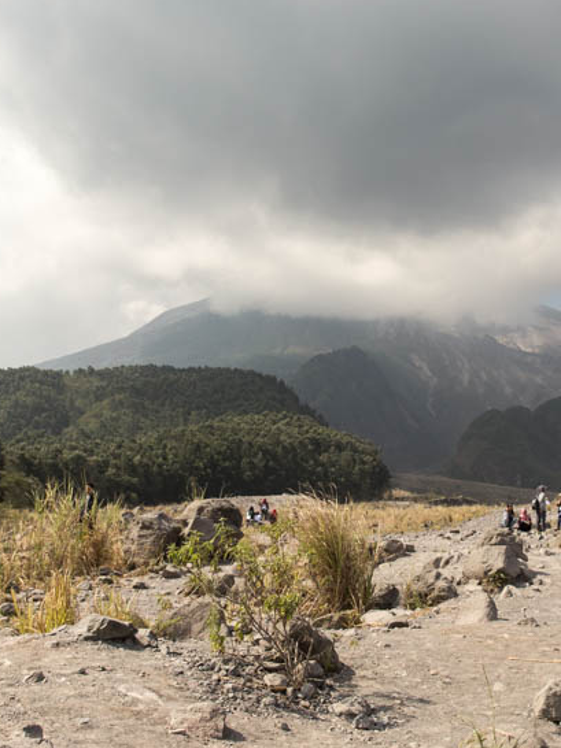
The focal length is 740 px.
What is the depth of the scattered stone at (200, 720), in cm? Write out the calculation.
Endpoints: (170, 716), (226, 723)
True size ≈ 36.9 cm
Apparent size = √((226 − 170)² + (723 − 716)²) = 56 px
Distance from the camera = focal length × true size ÷ apparent size = 740 × 36.9 ÷ 56 = 487.6 cm
